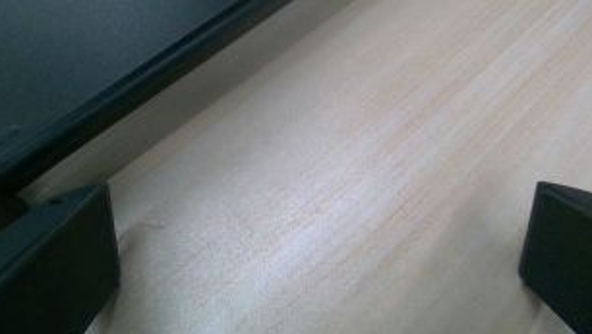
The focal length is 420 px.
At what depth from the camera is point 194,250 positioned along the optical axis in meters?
0.12

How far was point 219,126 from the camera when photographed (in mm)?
144

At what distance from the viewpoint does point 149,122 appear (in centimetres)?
14.4

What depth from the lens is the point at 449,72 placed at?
0.519 feet

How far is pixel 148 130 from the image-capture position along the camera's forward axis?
0.469 ft

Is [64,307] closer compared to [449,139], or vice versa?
[64,307]

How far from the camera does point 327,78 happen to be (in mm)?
155

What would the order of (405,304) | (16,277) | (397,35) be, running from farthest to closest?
(397,35), (405,304), (16,277)

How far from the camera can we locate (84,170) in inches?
5.33

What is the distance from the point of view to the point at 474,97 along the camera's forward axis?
15.3 centimetres

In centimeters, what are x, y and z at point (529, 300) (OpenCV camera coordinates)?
(6.6, 3.8, 12.0)

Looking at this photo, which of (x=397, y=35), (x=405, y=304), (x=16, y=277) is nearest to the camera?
(x=16, y=277)

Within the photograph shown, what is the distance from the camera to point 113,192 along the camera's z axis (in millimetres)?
133

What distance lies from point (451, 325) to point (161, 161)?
10.1cm

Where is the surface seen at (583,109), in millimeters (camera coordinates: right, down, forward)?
(101, -20, 152)

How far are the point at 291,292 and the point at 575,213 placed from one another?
72 millimetres

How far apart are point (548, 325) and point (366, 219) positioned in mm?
57

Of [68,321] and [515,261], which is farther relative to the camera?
[515,261]

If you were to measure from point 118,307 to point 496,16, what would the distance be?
0.17 m

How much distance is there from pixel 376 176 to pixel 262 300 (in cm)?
5.3

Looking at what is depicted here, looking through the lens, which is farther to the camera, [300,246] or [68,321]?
[300,246]

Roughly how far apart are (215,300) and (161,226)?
0.093ft

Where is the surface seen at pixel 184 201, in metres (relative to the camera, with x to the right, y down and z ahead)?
(-0.035, 0.011, 0.131)
